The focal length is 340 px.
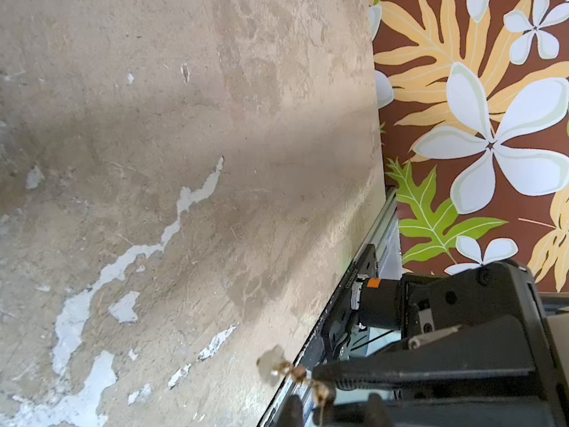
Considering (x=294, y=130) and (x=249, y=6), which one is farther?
(x=294, y=130)

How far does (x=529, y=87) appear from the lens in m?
0.505

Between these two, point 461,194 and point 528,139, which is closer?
point 528,139

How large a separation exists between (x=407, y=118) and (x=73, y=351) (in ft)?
2.013

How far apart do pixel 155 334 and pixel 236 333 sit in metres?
0.071

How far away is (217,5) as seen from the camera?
0.241 meters

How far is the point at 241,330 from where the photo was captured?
263 mm

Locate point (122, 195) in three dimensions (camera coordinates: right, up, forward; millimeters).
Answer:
(-78, 8, 184)

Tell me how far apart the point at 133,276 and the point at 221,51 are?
14.9 cm

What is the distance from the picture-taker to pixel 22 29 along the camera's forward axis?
5.93 inches

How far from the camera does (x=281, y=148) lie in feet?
1.020

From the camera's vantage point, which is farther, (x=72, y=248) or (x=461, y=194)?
(x=461, y=194)

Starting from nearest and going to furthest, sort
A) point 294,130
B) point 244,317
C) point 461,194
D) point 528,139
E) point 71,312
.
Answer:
1. point 71,312
2. point 244,317
3. point 294,130
4. point 528,139
5. point 461,194

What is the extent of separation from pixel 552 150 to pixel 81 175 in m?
0.652

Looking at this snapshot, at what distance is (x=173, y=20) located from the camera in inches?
8.30

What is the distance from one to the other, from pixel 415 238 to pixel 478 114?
0.270m

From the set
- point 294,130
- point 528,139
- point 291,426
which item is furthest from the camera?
point 528,139

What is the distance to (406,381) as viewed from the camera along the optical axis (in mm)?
103

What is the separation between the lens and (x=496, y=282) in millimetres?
133

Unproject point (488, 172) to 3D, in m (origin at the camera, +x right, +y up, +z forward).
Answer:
(0.381, 0.071, 0.581)

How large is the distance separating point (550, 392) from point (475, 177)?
1.878ft

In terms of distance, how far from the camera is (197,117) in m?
0.226

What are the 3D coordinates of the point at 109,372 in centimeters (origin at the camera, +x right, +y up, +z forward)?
(-8.2, -7.2, 17.8)
